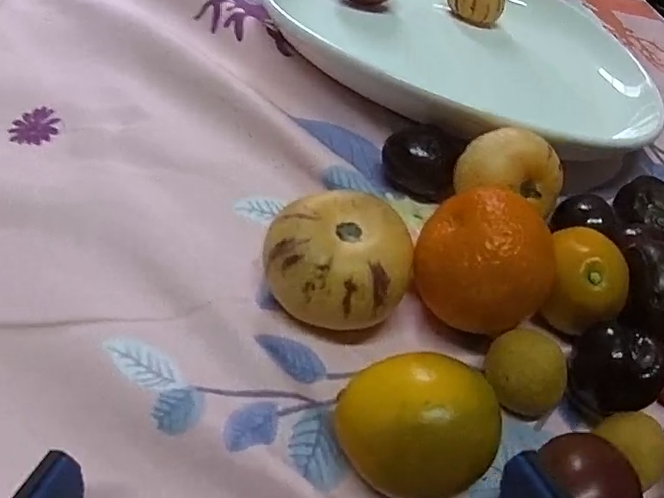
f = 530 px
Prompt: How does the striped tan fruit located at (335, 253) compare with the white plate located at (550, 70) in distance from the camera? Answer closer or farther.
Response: closer

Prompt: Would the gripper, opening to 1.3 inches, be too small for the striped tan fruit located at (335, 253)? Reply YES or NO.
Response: YES

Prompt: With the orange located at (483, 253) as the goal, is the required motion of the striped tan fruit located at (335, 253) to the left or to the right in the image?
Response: right

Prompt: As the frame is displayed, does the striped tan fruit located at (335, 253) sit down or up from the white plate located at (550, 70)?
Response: down

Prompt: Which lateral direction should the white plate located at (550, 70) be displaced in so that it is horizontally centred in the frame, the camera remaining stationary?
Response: left

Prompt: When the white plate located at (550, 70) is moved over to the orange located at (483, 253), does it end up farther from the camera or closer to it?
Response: closer

